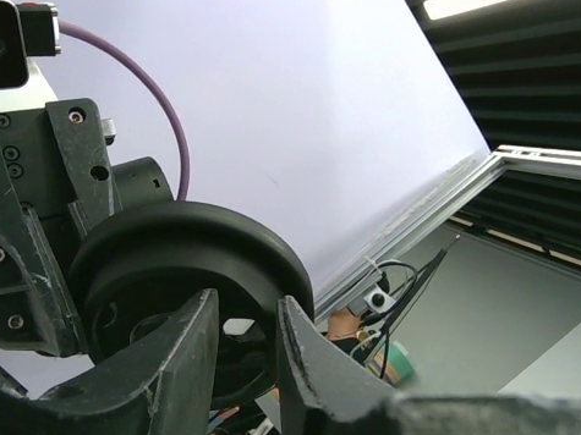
The range from the camera to the spot at column 360, row 252 is 0.85 metres.
Between the spot at column 343, row 193 and the spot at column 478, row 212, the one more in the foreground is the spot at column 343, row 193.
Judging by eye, the spot at column 34, row 307 is 0.17 metres from the camera.
Between the spot at column 149, row 372 and the spot at column 538, row 268, the lens is nearest to the spot at column 149, row 372.
From the lens, the spot at column 514, row 106 is about 2.71 metres away.
